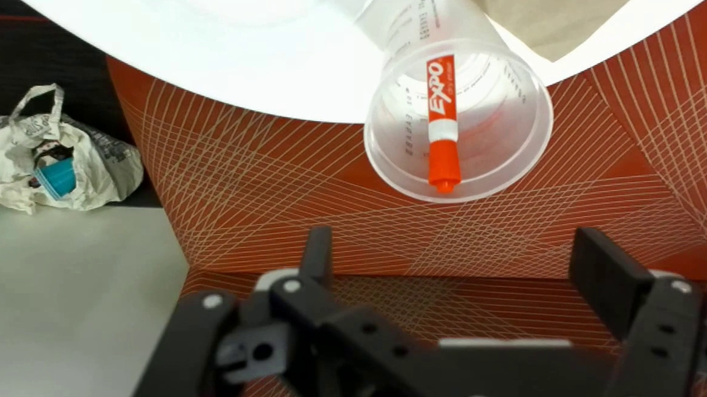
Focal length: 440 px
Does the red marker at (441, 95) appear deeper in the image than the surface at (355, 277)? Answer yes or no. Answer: No.
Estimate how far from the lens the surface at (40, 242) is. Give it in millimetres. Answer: 1183 millimetres.
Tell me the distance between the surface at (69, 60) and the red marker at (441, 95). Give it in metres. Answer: 1.186 metres.
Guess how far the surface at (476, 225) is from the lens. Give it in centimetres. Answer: 80.1 centimetres.
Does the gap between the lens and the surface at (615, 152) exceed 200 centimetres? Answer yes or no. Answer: No.
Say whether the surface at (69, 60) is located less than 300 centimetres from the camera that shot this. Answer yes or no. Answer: Yes.
